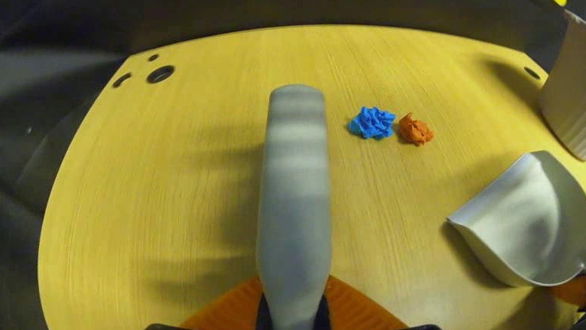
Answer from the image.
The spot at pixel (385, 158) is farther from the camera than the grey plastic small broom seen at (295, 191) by 11.9 centimetres.
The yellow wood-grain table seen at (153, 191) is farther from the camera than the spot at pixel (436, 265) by 4.8 centimetres.
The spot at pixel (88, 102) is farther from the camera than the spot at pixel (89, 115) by 10.8 centimetres.
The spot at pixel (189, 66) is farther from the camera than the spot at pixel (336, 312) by 25.6 centimetres.
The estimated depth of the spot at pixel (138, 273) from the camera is 16.8 centimetres.
